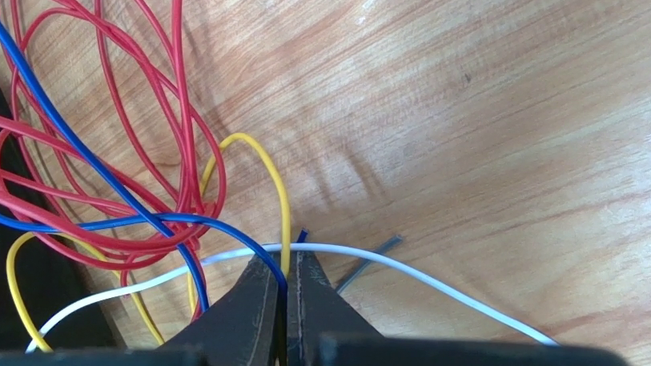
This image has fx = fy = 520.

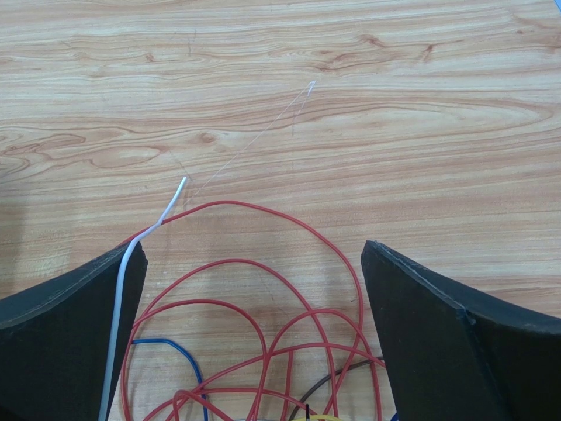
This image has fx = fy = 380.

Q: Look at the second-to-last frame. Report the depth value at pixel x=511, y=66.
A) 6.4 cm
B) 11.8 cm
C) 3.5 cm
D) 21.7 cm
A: B
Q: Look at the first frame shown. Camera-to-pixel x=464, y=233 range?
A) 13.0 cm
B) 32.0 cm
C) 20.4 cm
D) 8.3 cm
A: A
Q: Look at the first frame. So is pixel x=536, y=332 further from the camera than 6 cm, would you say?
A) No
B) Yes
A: B
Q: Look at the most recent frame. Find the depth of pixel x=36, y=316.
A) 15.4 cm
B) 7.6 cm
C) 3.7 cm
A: B
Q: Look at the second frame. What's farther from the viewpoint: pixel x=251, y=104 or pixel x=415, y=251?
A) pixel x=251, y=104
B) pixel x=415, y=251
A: A
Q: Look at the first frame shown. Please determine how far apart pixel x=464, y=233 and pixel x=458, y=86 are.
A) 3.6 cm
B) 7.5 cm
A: A
